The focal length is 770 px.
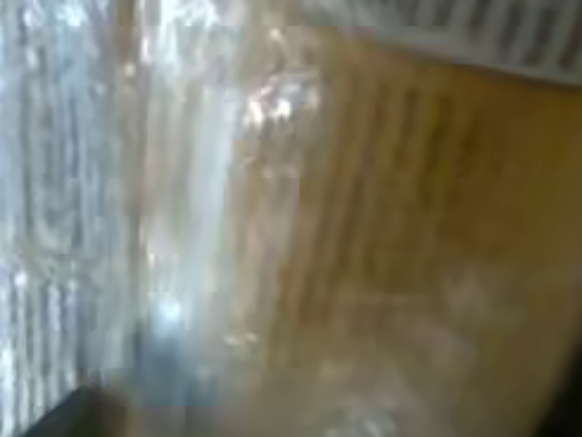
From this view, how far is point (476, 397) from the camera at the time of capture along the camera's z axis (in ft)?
0.260

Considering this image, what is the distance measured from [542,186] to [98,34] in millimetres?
64

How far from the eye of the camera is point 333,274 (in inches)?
2.94

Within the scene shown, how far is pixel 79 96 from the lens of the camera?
0.112m

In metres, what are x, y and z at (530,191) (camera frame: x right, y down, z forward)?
(0.022, -0.003, 0.070)

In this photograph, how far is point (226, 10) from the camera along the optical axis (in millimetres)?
74

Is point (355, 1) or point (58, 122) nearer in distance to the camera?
point (355, 1)

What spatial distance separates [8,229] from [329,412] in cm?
8.0

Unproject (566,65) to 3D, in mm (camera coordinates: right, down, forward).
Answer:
(23, -13, 64)

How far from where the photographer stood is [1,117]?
0.418ft

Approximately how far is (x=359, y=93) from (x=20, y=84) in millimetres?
73

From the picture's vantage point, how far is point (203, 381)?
0.275ft

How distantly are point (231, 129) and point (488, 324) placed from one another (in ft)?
0.103

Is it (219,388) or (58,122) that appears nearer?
(219,388)

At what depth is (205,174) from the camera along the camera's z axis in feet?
0.265

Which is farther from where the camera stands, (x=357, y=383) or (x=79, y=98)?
(x=79, y=98)

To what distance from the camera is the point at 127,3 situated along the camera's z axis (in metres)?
0.097

